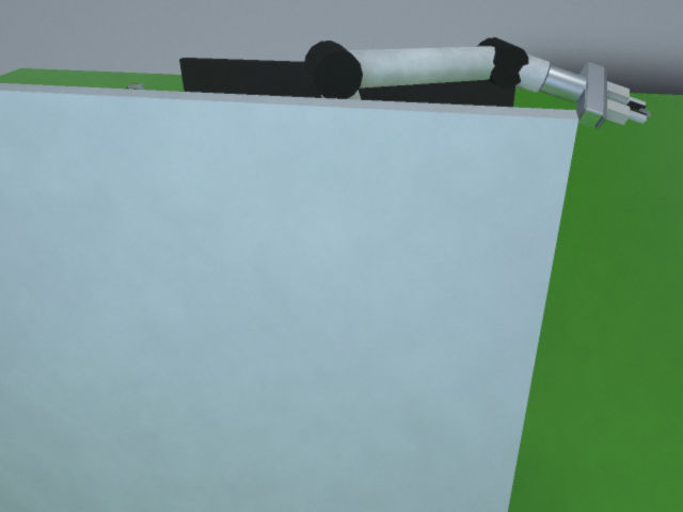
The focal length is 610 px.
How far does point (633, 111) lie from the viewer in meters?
0.936

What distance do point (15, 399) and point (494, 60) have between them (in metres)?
0.782

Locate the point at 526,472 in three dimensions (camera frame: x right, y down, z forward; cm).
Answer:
(54.0, 63.0, 178.5)

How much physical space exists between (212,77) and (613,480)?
157.0 centimetres

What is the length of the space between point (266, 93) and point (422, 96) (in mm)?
393

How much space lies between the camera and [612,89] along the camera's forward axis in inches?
37.57

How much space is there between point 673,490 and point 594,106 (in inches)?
52.09

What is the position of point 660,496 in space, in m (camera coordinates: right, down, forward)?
(0.887, 0.670, 1.704)

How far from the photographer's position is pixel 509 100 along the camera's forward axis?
4.651 feet

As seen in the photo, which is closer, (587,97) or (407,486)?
(407,486)

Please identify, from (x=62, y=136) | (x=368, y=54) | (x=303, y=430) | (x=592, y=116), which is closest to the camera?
(x=62, y=136)

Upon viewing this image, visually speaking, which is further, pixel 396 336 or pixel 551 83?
pixel 551 83

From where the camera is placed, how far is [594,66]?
3.187 ft

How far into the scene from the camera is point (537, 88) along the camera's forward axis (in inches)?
37.07

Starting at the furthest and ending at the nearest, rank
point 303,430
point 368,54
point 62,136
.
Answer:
1. point 368,54
2. point 303,430
3. point 62,136

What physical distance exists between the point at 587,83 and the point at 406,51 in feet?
1.007

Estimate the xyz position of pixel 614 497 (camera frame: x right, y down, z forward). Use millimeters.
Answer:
(759, 673, 1704)

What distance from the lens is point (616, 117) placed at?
0.929 meters

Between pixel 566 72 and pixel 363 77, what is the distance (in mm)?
346

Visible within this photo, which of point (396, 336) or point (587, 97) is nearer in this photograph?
point (396, 336)

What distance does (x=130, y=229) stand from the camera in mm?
531

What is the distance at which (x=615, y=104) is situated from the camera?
932 mm

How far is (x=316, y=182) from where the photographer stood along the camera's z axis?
1.531 ft
